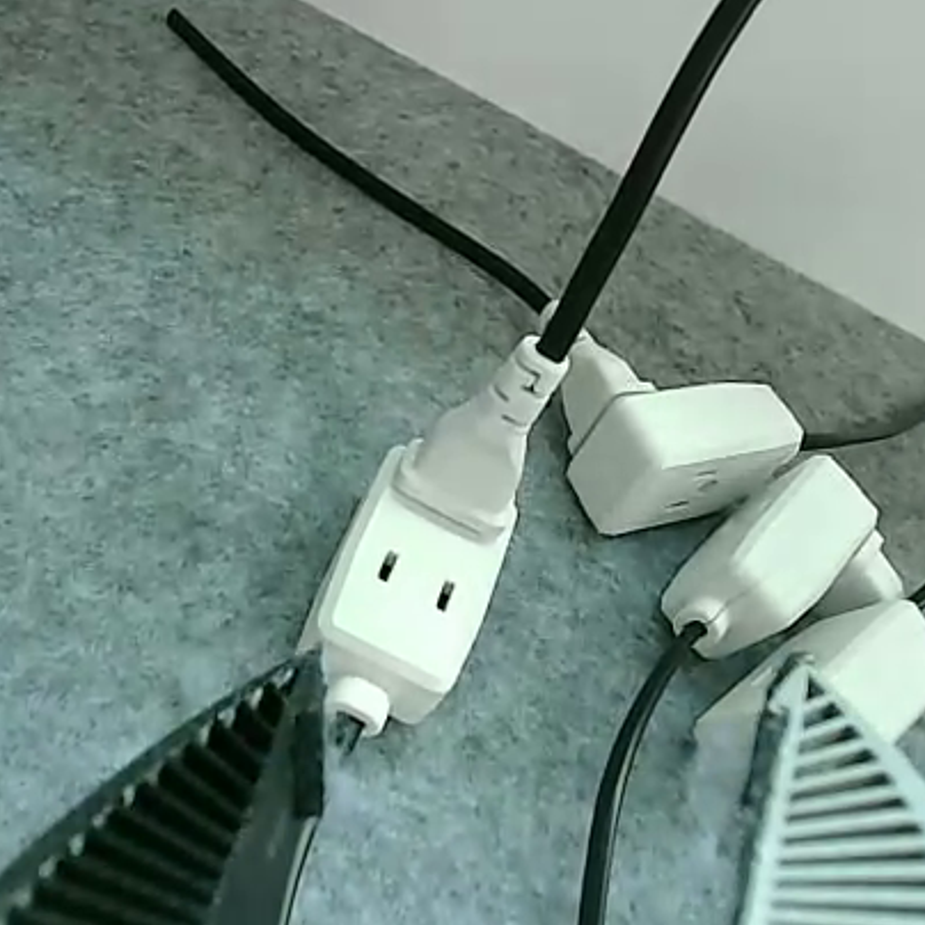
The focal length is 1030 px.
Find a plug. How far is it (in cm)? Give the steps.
Pixel: (777, 557)
Opposite edges: (728, 519), (813, 605)
Apparent size = sqrt((813 - 728)**2 + (605 - 519)**2) = 121 px
Physical size ~ 2.5 cm
Distance = focal length * physical size / apparent size = 1030 * 2.5 / 121 = 21.3 cm
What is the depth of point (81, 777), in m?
0.17
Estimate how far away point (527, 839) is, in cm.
19.2
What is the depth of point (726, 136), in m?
0.31
